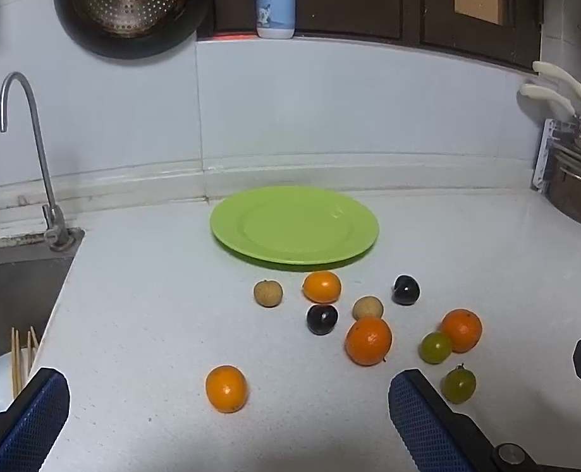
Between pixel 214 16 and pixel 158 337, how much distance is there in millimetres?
490

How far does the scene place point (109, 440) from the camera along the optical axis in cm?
22.3

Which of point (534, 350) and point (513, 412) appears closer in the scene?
point (513, 412)

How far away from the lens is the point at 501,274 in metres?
0.447

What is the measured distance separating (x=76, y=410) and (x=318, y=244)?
0.328 metres

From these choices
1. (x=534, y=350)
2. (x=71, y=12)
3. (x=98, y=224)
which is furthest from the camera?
(x=98, y=224)

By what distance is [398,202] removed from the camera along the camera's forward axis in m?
0.621

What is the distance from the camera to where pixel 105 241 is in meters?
0.471

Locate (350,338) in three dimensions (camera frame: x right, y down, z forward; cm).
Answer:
(5.0, 8.2, 30.4)

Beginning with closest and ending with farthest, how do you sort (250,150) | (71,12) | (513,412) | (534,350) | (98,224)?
(513,412)
(534,350)
(71,12)
(98,224)
(250,150)

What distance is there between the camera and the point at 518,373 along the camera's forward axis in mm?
300

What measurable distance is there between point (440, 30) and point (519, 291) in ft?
1.646

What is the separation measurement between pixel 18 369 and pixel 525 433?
59.1 centimetres

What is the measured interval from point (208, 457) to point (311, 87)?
517 millimetres

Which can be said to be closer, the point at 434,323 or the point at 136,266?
the point at 434,323

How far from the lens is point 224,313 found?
1.182 ft

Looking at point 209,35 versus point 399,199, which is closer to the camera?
point 209,35

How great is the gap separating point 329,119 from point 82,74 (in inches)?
15.09

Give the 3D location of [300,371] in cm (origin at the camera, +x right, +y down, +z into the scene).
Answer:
(1.0, 10.9, 30.1)

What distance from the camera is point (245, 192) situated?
0.572 m

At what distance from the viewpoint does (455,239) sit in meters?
0.518

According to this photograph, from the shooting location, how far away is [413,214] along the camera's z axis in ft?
1.907

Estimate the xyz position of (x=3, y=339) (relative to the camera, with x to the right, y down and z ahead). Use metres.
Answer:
(-0.459, 0.165, 0.485)
